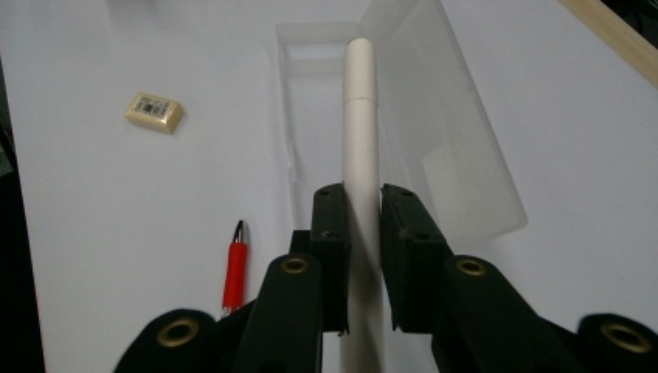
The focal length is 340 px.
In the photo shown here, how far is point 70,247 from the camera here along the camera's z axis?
0.697ft

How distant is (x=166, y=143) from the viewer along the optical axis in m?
0.249

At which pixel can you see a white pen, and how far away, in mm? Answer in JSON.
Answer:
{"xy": [360, 132], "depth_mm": 98}

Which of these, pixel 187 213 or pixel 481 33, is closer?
pixel 187 213

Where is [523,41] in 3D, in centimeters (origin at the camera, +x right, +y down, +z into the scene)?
(18.7, -13.9, 32.1)

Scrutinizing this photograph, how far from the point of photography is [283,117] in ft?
0.868

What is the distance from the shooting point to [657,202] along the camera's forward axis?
0.828 ft

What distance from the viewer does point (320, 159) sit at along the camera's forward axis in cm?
25.1

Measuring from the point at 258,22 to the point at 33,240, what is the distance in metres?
0.242

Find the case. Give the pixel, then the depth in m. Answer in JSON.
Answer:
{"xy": [402, 117], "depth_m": 0.242}

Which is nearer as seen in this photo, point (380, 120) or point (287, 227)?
point (287, 227)

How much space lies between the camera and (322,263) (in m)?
0.066

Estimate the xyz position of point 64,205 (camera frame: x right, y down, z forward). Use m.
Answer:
(-0.177, 0.013, 0.224)

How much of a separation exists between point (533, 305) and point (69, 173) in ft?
1.066

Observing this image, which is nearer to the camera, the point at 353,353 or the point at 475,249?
the point at 353,353

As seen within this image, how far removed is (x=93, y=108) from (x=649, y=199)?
42.9cm

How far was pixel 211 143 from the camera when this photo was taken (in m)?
0.251

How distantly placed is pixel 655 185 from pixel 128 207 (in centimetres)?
38.9

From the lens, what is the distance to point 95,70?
274 mm
